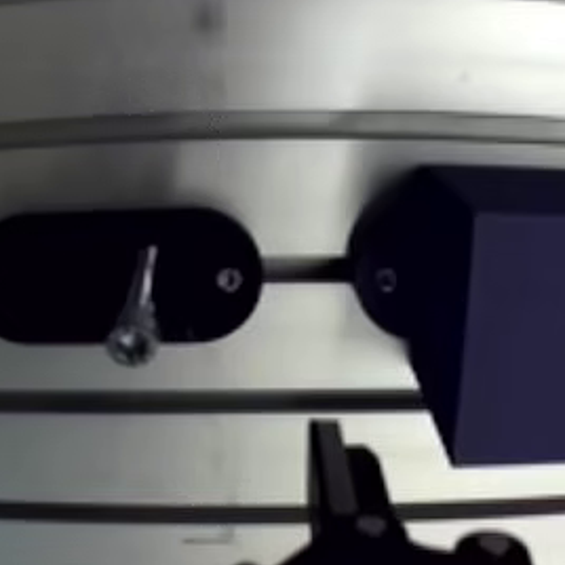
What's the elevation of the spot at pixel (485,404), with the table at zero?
Approximately 71 mm.
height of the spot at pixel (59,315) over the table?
Approximately 20 mm.
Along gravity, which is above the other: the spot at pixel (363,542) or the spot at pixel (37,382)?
The spot at pixel (363,542).
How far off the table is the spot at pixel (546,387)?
Approximately 70 mm.
